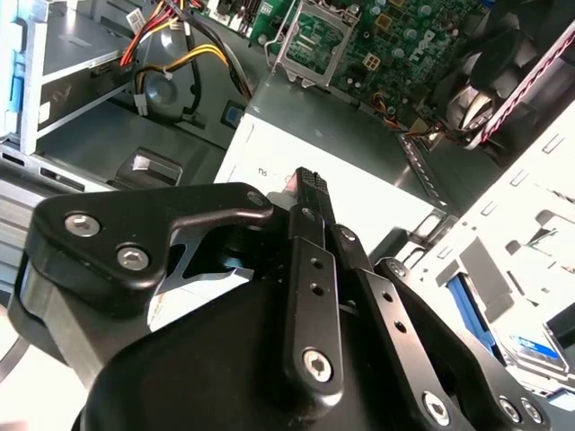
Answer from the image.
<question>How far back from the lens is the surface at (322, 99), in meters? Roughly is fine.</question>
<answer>0.30</answer>
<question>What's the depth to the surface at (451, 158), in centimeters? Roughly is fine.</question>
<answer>26</answer>
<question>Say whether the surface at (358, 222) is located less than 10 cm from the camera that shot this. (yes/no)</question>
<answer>no</answer>
